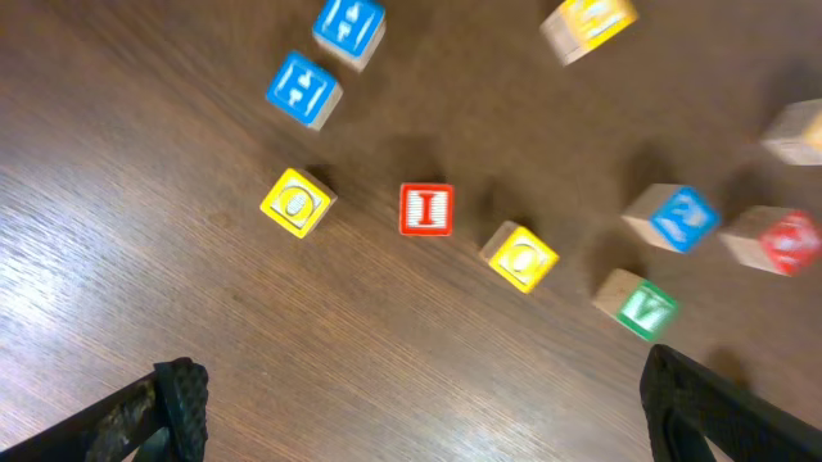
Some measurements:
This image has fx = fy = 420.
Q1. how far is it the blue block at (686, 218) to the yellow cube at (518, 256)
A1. 104 mm

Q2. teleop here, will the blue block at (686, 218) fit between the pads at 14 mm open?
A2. no

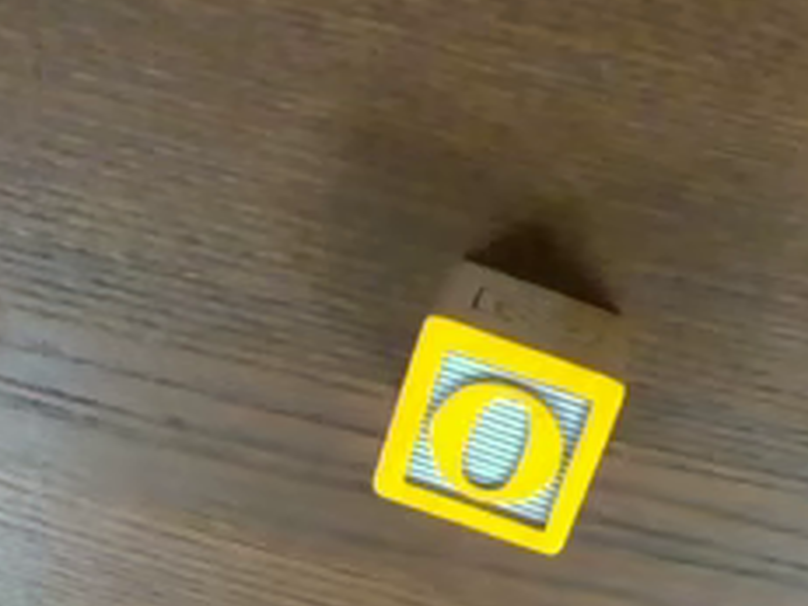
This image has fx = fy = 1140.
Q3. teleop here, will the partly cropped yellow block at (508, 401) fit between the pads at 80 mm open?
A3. yes

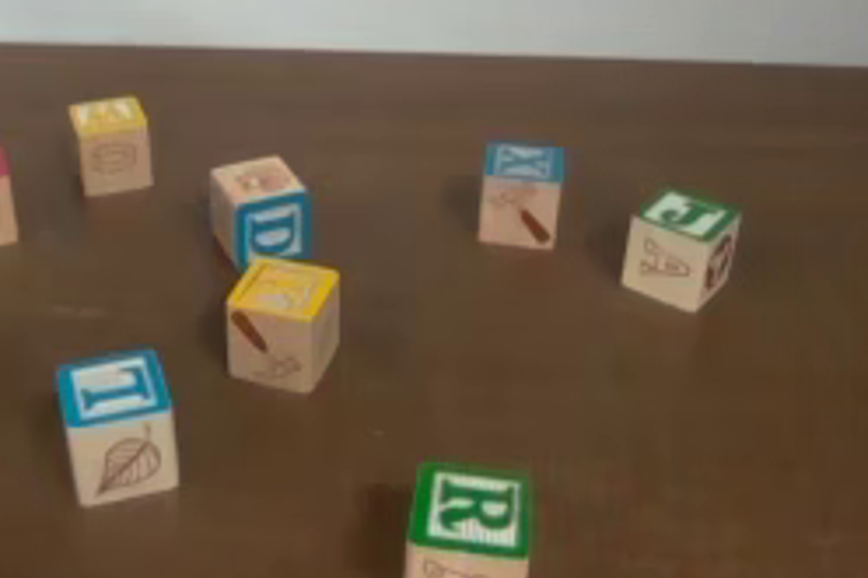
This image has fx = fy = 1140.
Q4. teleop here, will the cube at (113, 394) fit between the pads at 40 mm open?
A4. yes

